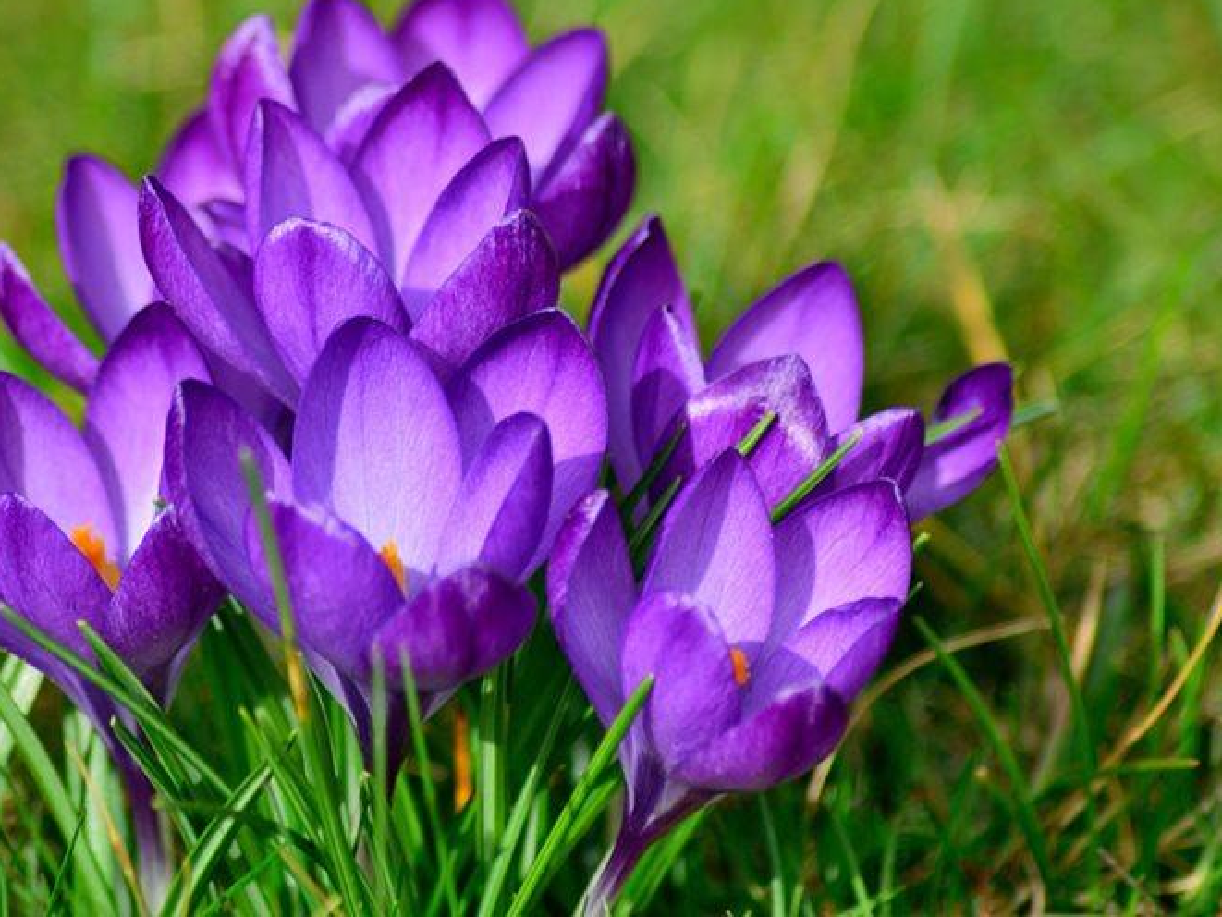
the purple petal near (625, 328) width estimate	15 mm
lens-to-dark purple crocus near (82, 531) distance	394 mm
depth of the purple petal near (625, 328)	408 mm
